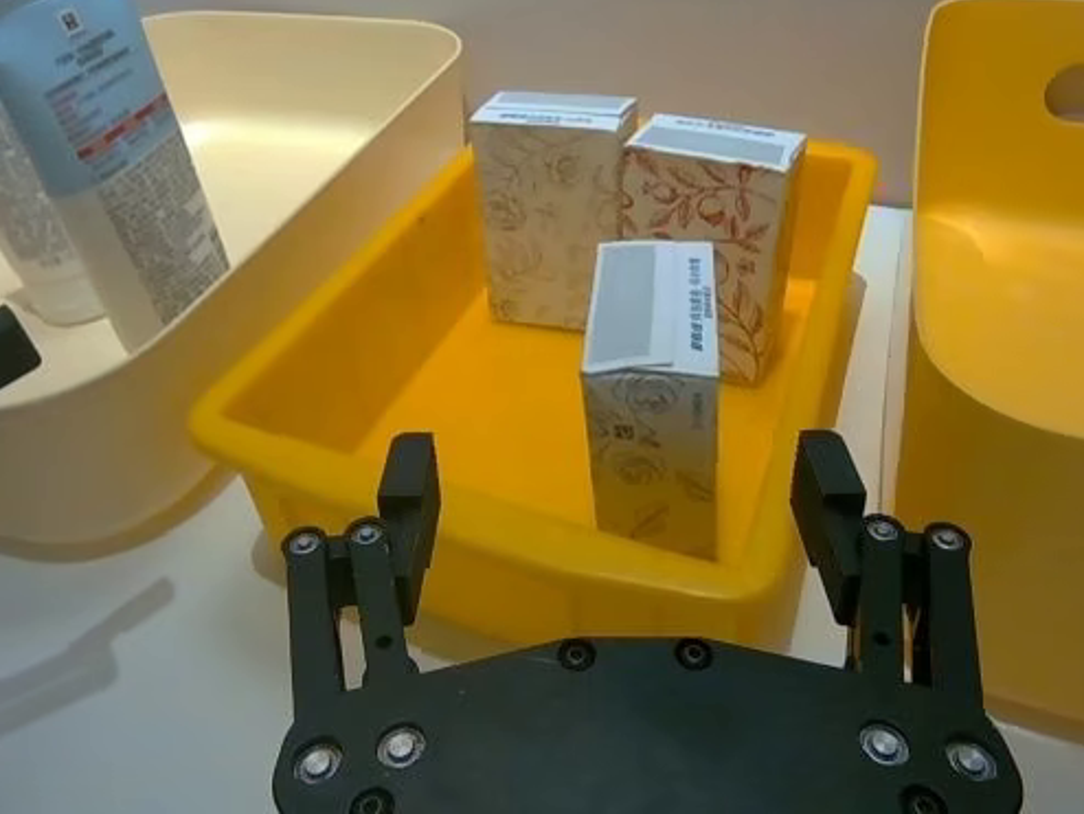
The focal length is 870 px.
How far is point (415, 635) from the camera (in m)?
0.277
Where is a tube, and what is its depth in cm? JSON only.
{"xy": [62, 47], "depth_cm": 28.4}
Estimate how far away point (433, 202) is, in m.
0.363
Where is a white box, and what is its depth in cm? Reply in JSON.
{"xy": [652, 330], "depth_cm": 22.9}
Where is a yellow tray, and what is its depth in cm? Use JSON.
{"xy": [393, 347], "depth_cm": 35.3}
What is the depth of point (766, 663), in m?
0.115
